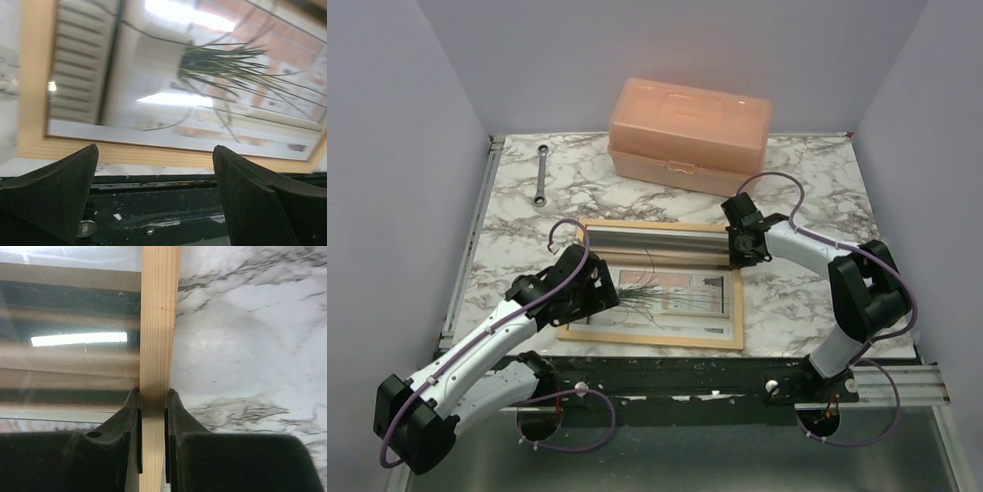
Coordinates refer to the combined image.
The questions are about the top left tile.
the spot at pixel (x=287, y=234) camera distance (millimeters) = 66
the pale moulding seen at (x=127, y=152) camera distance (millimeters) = 237
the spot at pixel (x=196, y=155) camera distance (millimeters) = 275
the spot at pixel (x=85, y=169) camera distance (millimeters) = 125
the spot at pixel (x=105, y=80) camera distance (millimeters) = 194
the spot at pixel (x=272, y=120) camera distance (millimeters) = 293
